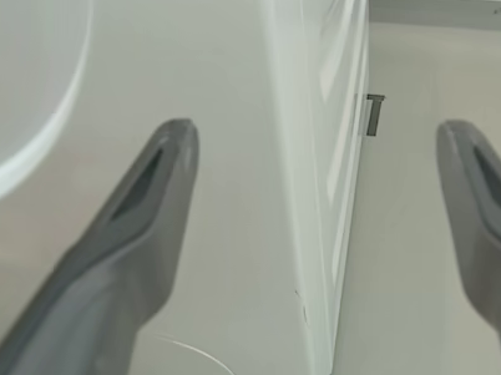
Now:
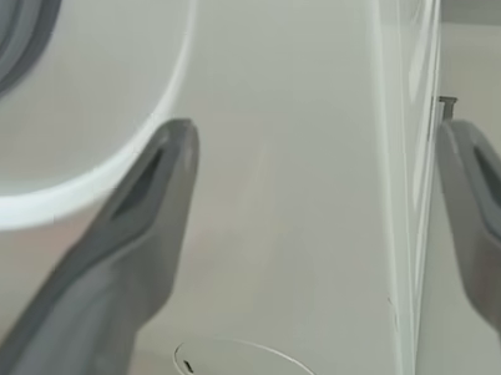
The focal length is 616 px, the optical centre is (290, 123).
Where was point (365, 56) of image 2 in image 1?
[263, 56]
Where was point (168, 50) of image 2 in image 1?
[71, 46]
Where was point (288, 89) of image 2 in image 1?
[190, 86]
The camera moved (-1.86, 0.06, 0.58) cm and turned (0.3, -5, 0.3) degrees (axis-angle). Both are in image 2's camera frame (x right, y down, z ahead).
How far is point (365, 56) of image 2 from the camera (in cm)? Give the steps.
In image 1: (263, 56)
Lens distortion: small
Without the rotation = (263, 56) rotated by (-0.3, 5, -0.3) degrees = (316, 59)
Shift in x = 316 − 365 = -49 px
Pixels from centre = 316 − 290 = 26 px
Depth = (focal length × move right − pixels from centre × move ahead) / shift = (616 × (-1.86) − 26 × 0.58) / (-49) = (-1145.76 − 15.08) / (-49) = -1160.84 / (-49) = 23.7 cm
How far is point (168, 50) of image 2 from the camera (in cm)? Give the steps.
In image 1: (71, 46)
Lens distortion: small
Without the rotation = (71, 46) rotated by (-0.3, 5, -0.3) degrees = (130, 52)
Shift in x = 130 − 168 = -38 px
Pixels from centre = 130 − 290 = -160 px
Depth = (focal length × move right − pixels from centre × move ahead) / shift = (616 × (-1.86) − (-160) × 0.58) / (-38) = (-1145.76 − (-92.8)) / (-38) = -1052.96 / (-38) = 27.7 cm
